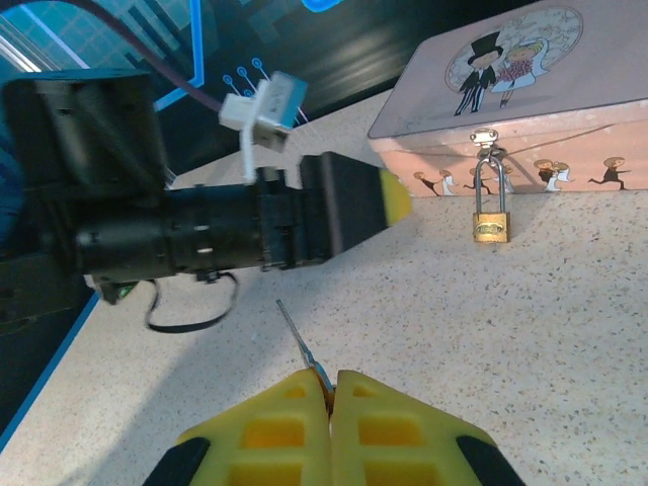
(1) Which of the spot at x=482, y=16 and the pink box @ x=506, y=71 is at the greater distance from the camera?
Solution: the spot at x=482, y=16
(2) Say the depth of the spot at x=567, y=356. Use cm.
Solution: approx. 26.3 centimetres
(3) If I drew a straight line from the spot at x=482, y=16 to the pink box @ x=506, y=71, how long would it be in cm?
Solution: approx. 24.7 centimetres
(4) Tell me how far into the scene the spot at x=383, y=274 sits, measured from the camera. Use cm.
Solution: approx. 39.6 centimetres
